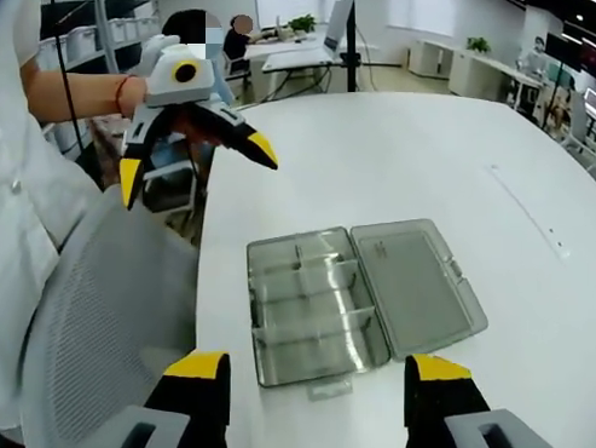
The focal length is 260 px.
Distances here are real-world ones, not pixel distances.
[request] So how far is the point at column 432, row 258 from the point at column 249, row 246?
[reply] Roughly 214 mm
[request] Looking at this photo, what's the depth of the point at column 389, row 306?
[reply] Roughly 236 mm
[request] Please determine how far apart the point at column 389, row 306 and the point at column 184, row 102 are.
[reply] Roughly 315 mm
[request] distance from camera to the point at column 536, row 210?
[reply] Roughly 340 mm
